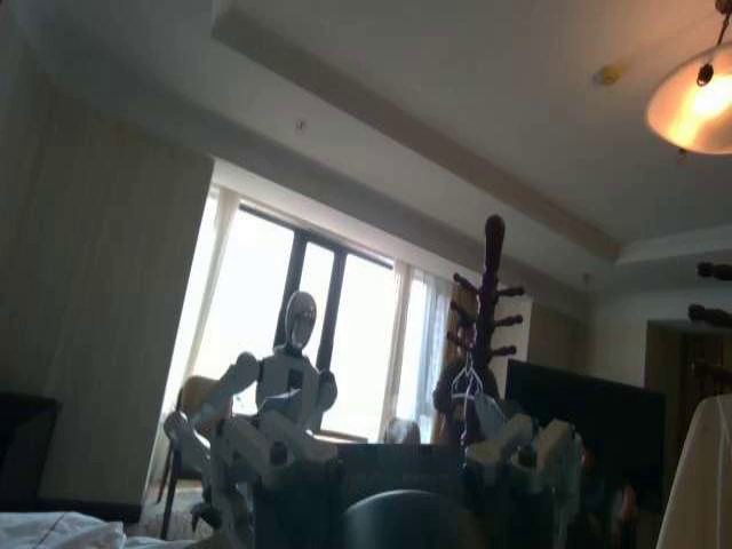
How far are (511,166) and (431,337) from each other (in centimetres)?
262.7

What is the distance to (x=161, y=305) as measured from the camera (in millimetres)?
3055

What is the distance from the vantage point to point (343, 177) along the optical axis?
12.028ft

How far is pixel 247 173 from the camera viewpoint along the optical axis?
133.06 inches

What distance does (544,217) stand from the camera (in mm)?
3477

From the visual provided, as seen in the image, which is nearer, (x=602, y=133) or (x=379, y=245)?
(x=602, y=133)

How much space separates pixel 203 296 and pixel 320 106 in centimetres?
225.3

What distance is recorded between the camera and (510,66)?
7.193 feet

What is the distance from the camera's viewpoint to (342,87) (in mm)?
2625

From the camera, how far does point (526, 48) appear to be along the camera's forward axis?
6.751 feet

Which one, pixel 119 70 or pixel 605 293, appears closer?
pixel 119 70

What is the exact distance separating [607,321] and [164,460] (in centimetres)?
528.3

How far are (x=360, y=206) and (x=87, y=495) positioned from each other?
2.847m

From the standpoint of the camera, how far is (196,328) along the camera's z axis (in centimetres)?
394.6

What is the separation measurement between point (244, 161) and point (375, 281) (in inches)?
96.97

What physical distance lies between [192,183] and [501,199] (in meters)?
2.699

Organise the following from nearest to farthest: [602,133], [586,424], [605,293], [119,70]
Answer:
1. [602,133]
2. [119,70]
3. [586,424]
4. [605,293]

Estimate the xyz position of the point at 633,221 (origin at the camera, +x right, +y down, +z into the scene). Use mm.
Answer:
(2428, -395, 3431)

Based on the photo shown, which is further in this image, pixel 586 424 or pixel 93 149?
pixel 586 424

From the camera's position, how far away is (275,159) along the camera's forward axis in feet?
11.214

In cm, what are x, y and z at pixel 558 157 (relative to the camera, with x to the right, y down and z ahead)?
(144.3, -69.8, 285.6)

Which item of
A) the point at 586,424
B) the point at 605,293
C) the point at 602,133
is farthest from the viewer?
the point at 605,293

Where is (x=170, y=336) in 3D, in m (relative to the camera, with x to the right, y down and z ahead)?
(-1.660, 0.365, 3.065)
